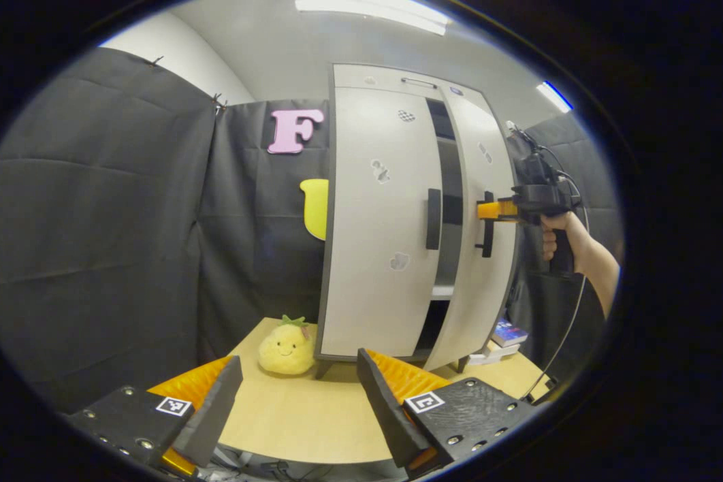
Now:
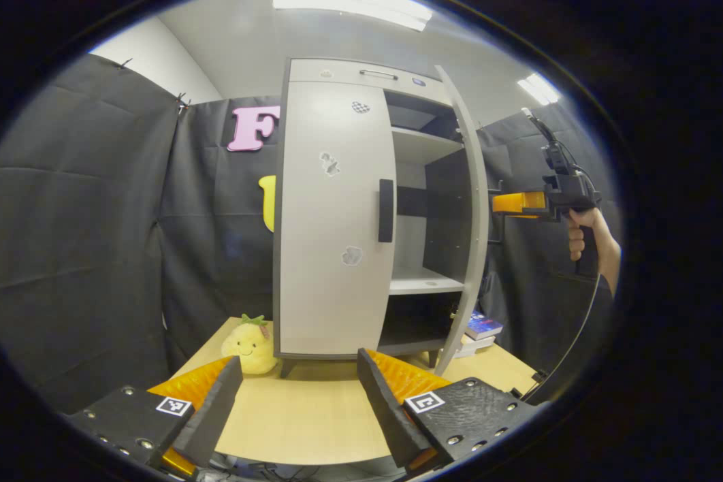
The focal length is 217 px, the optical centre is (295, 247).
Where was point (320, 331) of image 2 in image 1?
[363, 334]
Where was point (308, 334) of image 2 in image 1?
[350, 337]
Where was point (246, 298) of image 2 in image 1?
[283, 299]
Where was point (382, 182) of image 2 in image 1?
[431, 192]
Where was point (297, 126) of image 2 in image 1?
[347, 132]
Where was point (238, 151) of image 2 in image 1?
[278, 153]
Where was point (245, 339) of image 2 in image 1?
[285, 340]
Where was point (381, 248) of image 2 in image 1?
[427, 255]
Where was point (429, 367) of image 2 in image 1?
[457, 373]
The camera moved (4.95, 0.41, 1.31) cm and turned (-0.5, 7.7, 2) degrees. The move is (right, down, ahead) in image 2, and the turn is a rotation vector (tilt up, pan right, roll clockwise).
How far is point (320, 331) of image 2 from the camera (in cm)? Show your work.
In image 1: (363, 334)
Lens distortion: too large to triangulate
Estimated depth: about 50.9 cm
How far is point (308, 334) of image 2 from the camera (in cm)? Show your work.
In image 1: (350, 337)
Lens distortion: too large to triangulate
Estimated depth: about 51.2 cm
